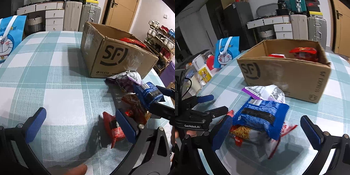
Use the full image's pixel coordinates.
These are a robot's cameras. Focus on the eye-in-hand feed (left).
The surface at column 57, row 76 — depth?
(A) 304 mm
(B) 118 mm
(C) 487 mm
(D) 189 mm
D
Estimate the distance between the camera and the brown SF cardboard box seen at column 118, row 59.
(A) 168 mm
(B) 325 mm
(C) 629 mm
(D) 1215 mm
A
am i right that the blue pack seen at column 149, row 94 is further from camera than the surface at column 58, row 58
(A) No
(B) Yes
A
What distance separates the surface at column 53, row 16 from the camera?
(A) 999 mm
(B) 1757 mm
A
